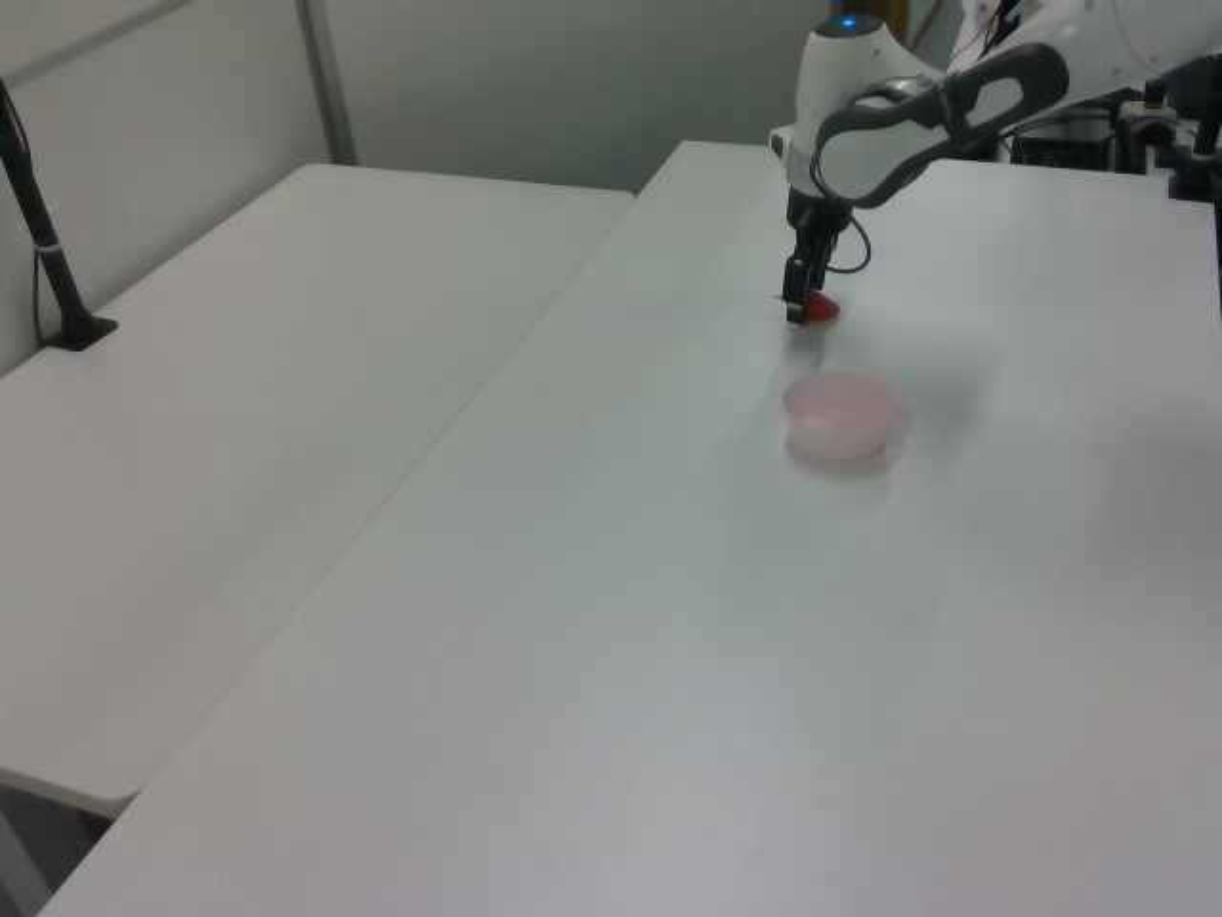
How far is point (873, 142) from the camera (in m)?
1.105
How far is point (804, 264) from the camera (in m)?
1.322
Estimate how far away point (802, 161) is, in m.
1.266
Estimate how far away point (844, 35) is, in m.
1.169
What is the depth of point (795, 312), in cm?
139.3
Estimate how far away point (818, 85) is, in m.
1.201
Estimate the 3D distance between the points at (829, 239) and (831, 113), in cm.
19.2
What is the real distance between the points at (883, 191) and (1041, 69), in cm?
18.6
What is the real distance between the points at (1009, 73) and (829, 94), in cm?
22.7
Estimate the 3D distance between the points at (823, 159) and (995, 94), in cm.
17.9
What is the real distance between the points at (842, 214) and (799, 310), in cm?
13.0
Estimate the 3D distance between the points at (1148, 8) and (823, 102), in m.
0.341
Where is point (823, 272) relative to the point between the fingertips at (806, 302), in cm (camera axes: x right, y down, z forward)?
2.2, -3.8, 0.4
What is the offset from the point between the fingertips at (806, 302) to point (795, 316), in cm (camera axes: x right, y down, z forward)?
-2.0, 2.1, -3.8
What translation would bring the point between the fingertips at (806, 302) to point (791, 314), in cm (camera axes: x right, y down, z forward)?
-2.5, 1.9, -4.0
